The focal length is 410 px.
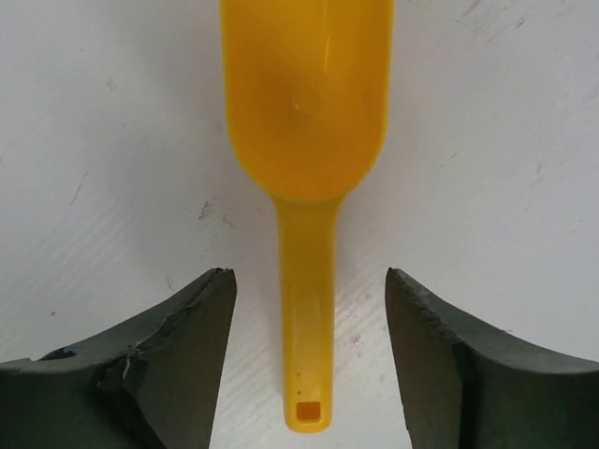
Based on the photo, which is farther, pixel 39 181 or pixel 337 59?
pixel 39 181

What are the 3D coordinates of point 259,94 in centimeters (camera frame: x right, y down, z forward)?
(-1.3, -4.3, 13.5)

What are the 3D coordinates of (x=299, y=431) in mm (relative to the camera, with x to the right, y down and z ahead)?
(0, 98, 191)

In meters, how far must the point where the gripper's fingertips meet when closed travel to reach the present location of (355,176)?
0.041

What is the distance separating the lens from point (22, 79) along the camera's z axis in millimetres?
175

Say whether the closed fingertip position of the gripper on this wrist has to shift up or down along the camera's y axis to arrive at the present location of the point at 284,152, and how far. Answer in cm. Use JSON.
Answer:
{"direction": "up", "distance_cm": 4.4}

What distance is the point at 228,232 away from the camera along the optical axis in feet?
0.630

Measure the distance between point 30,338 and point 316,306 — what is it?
132mm

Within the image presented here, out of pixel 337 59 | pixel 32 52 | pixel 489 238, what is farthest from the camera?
pixel 489 238

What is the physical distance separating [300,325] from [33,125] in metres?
0.144

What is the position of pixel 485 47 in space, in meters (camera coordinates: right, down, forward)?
(0.091, -0.087, 0.196)

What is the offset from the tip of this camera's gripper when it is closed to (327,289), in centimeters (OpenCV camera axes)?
(0.8, 0.7, 2.2)

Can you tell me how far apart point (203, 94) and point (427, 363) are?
148mm

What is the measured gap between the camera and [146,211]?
0.187m

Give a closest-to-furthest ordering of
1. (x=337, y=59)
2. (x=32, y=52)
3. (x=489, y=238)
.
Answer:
(x=337, y=59)
(x=32, y=52)
(x=489, y=238)

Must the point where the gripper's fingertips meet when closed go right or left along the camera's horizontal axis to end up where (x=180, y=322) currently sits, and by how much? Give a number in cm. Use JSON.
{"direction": "left", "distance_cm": 3.0}

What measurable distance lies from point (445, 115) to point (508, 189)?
0.051 meters

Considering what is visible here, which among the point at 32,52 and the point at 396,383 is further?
the point at 396,383

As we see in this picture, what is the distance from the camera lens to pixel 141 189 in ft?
0.609

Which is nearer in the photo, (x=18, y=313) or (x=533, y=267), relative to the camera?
(x=18, y=313)

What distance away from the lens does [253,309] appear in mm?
197

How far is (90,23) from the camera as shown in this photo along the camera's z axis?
6.93 inches

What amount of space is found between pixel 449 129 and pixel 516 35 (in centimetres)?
5.8

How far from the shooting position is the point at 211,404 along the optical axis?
119mm

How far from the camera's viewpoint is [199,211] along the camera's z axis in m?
0.190

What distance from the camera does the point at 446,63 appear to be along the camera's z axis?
19.5 centimetres

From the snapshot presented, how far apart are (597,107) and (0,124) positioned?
11.28 inches
